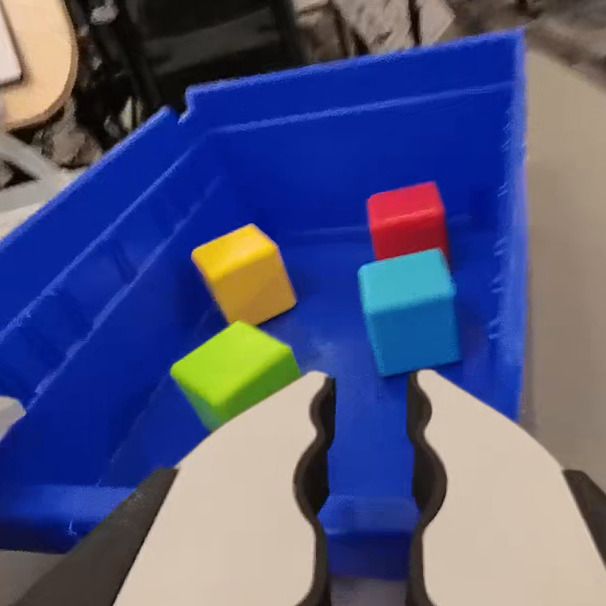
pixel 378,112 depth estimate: 13.9 inches.
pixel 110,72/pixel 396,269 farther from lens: Pixel 110,72.
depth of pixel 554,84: 21.7 inches.
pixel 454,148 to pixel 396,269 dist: 5.2 inches.
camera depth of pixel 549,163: 16.2 inches.
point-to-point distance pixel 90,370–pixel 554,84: 20.1 inches.
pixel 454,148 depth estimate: 13.6 inches.
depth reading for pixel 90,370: 10.6 inches.
